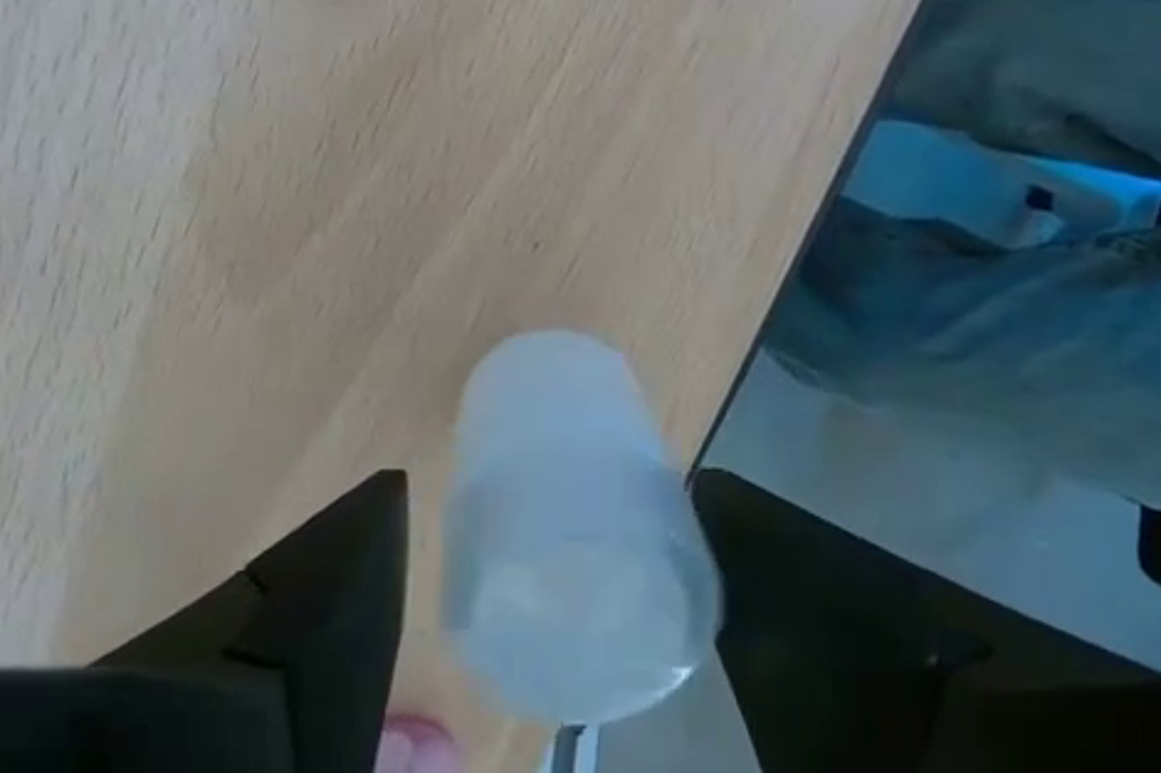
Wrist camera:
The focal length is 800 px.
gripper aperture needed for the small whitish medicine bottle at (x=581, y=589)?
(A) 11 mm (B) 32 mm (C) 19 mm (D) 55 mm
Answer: B
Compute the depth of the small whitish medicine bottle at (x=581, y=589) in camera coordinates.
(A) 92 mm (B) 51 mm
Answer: A
